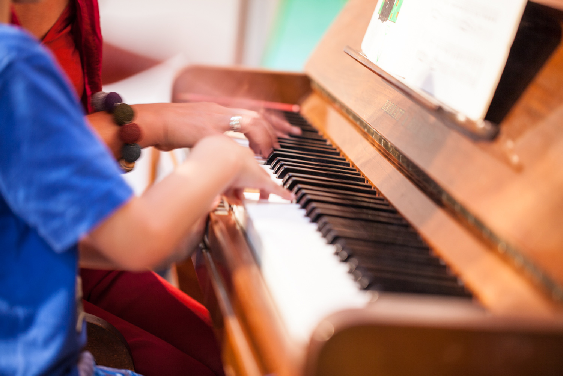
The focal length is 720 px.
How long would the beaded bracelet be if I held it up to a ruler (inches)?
3.5 inches
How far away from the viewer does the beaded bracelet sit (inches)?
32.3 inches
